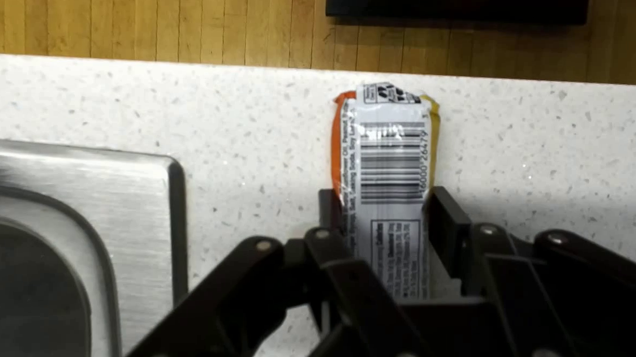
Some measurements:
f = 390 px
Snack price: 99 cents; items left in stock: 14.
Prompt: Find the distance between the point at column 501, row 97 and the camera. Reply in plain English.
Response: The depth is 0.175 m.

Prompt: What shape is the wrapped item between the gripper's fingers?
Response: It is long and narrow, roughly a rectangle.

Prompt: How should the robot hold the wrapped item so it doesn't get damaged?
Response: Grip it gently by its sides so the contents aren't crushed.

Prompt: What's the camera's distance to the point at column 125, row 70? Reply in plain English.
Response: The depth is 0.177 m.

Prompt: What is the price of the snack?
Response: The snack costs 99 cents.

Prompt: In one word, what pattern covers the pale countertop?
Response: Speckles

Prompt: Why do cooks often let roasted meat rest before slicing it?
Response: Resting helps the meat keep more of its juices when it is cut.

